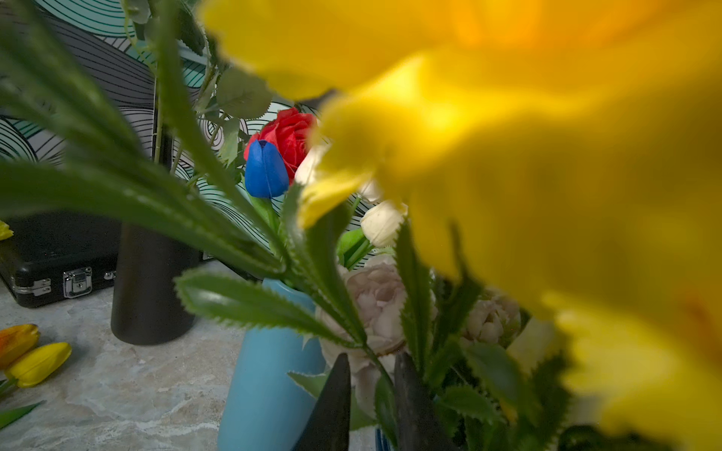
Q: In the end effector frame, what up/down move lines me up with the blue vase located at (269,406) (meters)? No need to be exact.
A: down: 0.17 m
Q: Robot self-check: advance 0.04 m in gripper direction; still short of the blue vase located at (269,406)?
A: yes
Q: How far left or right of the fingertips is the blue vase located at (269,406) (meters)? No need to be exact.
A: left: 0.09 m
